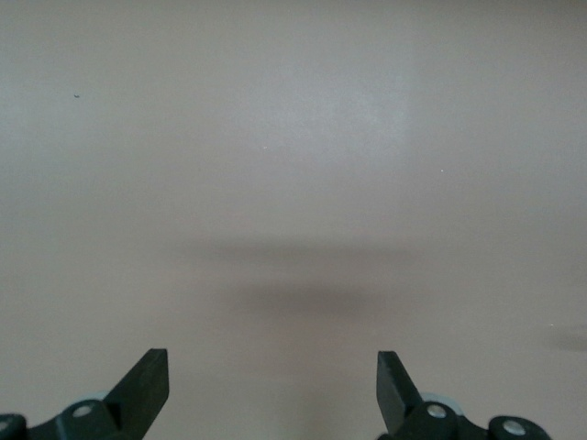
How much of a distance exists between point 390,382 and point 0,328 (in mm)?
752

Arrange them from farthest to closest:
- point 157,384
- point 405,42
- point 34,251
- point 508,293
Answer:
point 34,251 > point 508,293 > point 405,42 > point 157,384

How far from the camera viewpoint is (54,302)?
607 millimetres

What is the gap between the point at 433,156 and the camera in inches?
21.01

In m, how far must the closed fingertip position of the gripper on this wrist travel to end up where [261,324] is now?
0.442

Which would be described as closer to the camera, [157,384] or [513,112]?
[157,384]

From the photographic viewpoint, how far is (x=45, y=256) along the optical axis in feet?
1.953

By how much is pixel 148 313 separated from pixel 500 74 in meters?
0.665

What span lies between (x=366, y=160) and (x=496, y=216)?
0.218m

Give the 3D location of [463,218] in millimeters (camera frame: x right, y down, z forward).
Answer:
(257, -8, 545)

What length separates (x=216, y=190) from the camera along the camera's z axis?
56.1 centimetres

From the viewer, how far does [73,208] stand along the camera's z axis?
1.902 feet

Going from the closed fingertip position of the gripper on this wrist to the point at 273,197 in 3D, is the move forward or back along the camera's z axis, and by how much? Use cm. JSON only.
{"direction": "forward", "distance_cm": 39.3}

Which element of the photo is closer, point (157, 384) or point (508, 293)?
point (157, 384)

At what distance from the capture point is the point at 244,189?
0.558m

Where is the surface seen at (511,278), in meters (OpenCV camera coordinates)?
(0.338, 0.085, 0.555)

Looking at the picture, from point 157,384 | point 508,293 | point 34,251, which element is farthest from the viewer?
point 34,251

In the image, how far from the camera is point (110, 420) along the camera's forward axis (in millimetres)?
103

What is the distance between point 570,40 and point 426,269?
0.381m

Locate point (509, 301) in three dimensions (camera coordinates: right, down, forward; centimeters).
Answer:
(33.9, 12.3, 56.1)

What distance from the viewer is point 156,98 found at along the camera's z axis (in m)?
0.545

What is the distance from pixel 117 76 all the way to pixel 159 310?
0.380 m

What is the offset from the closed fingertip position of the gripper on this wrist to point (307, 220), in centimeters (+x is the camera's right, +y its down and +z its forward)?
(2.8, -6.8, 39.6)

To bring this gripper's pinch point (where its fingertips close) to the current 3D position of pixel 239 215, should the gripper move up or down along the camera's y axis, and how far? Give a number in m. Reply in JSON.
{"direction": "up", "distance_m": 0.075}

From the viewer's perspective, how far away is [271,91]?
0.533 meters

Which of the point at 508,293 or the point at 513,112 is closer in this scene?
the point at 513,112

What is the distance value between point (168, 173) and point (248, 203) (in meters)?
0.135
